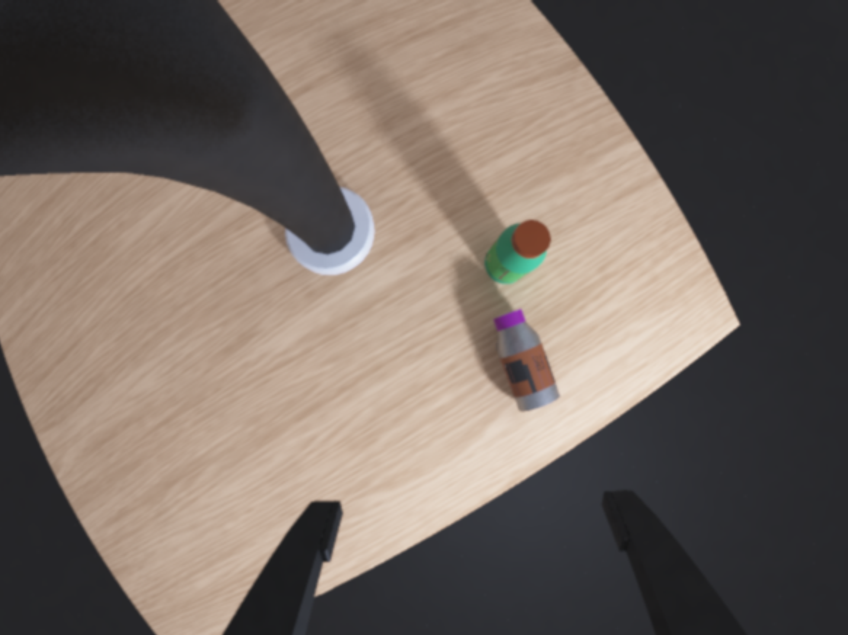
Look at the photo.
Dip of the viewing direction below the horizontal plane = 86 degrees
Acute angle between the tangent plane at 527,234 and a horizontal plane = 0 degrees
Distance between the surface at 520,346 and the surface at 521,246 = 4.2 inches
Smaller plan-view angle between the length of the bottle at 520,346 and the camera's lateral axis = 70 degrees
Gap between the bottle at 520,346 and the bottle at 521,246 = 1.1 inches
